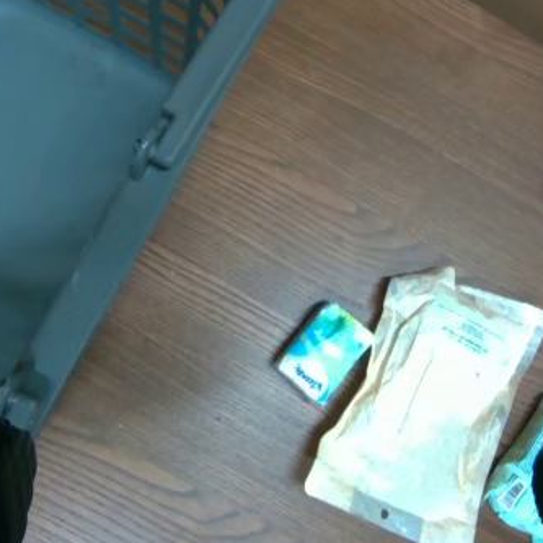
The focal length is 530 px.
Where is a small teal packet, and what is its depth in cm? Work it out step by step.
Position in the image: (331, 343)
Edge pixels: (298, 387), (351, 317)
Size in the image = √((351 - 298)² + (387 - 317)²) = 88 px
Physical size ≈ 7.3 cm
Depth = focal length · physical size / size in the image = 530 · 7.3 / 88 = 44.0 cm
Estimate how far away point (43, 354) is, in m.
0.177
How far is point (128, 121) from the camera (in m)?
0.442
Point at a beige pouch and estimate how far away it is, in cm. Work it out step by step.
Position in the image: (408, 449)
Edge pixels: (366, 377), (500, 431)
Size in the image = √((500 - 366)² + (431 - 377)²) = 144 px
Physical size ≈ 12.5 cm
Depth = focal length · physical size / size in the image = 530 · 12.5 / 144 = 46.0 cm
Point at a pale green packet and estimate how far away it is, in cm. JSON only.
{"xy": [509, 490], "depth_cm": 45.6}
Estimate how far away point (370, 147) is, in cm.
50.0
